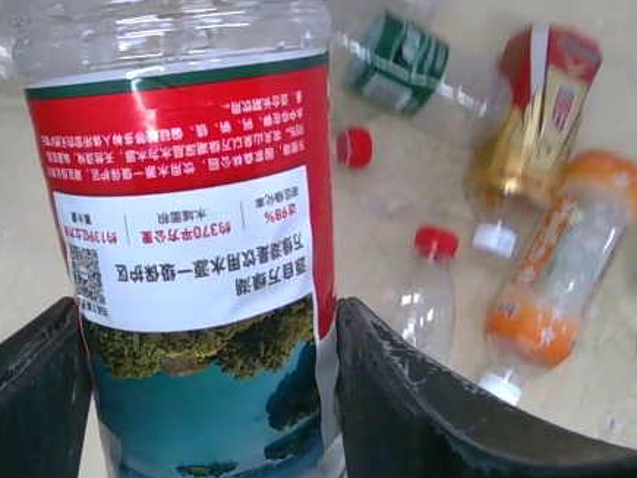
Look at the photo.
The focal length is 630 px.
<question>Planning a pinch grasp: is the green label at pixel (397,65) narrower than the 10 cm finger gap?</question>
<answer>yes</answer>
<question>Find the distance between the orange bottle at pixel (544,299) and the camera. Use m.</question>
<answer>0.467 m</answer>
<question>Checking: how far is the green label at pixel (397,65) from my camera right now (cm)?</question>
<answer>45.6 cm</answer>
